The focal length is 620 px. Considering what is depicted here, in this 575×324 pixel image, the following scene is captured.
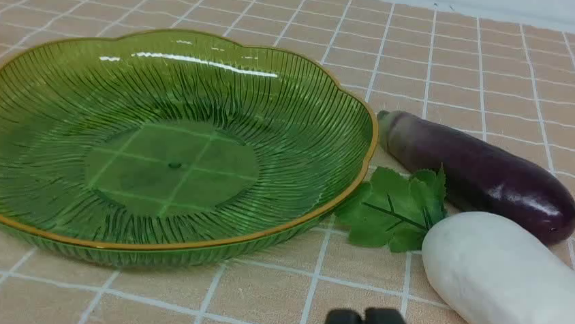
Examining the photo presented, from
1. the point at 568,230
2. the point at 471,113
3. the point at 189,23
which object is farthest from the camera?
the point at 189,23

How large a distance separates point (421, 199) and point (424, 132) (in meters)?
0.071

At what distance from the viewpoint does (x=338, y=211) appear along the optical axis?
35.3 cm

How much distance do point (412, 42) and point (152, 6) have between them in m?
0.259

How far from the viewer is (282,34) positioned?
607mm

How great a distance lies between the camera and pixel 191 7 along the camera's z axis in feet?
2.095

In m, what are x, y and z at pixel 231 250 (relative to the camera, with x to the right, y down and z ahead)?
(-0.027, 0.043, 0.299)

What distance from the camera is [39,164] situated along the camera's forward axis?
1.273 ft

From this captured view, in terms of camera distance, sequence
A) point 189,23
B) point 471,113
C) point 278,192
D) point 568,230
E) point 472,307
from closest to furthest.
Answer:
point 472,307 → point 568,230 → point 278,192 → point 471,113 → point 189,23

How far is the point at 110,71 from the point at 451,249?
0.924 ft

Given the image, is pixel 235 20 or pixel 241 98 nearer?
pixel 241 98

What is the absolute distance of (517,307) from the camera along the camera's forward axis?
0.865ft

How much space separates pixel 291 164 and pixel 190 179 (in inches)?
2.66

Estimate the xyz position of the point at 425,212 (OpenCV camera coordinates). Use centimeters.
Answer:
(7.8, 2.8, 34.4)

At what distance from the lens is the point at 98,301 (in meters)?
0.301

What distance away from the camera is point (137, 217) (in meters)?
0.357

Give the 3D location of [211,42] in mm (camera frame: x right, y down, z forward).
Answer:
(-56, -88, 471)

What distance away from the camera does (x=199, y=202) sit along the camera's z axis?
1.221 ft

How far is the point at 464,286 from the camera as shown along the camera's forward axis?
28.9 centimetres

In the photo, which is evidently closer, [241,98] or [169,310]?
[169,310]

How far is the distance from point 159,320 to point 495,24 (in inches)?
21.30

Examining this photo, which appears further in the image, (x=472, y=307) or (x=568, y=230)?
(x=568, y=230)

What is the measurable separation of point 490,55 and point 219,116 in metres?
0.305
